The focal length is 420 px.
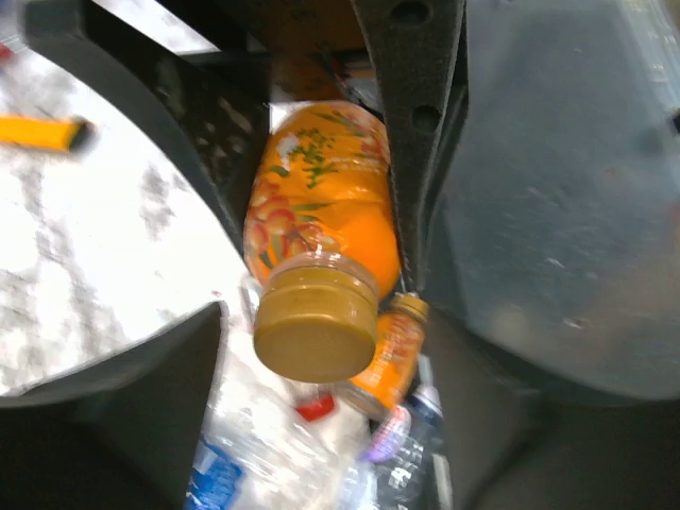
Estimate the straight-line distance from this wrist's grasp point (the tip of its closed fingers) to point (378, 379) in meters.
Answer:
0.232

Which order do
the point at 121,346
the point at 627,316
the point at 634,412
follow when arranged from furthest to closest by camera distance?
1. the point at 627,316
2. the point at 121,346
3. the point at 634,412

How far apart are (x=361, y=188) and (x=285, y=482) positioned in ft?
1.073

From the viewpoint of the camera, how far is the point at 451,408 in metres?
0.115

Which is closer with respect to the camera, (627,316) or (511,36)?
(627,316)

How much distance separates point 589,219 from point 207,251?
1.554 feet

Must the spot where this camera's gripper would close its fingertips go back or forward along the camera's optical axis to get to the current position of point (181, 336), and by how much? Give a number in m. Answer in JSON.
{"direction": "back", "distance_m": 0.040}

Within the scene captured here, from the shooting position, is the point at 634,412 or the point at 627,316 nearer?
the point at 634,412

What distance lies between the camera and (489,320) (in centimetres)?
46.3

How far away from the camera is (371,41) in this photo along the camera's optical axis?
95 mm

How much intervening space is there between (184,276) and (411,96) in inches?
14.45

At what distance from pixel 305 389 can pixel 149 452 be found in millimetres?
314

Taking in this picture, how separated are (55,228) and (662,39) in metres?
0.930

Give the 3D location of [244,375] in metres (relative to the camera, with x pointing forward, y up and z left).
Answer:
(0.401, -0.111, 0.095)

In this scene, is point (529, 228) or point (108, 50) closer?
point (108, 50)

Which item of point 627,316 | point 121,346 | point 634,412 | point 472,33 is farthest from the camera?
point 472,33

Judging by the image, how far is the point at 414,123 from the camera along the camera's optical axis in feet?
0.385

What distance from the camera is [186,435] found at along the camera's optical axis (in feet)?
0.362

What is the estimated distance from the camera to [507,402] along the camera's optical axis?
7.6 cm

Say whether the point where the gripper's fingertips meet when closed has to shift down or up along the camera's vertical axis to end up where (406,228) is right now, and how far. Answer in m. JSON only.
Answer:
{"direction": "up", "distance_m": 0.030}

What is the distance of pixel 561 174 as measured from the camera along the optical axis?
55.3 centimetres

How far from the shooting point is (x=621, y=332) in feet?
1.599

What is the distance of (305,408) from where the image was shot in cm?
36.5

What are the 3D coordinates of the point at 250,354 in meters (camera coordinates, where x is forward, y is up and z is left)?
(0.409, -0.093, 0.092)

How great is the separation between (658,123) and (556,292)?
1.160ft

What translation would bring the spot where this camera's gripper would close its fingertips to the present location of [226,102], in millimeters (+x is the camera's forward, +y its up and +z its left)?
(7, 78, 37)

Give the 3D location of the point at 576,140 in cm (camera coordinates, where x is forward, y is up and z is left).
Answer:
(57.9, 16.8, -32.7)
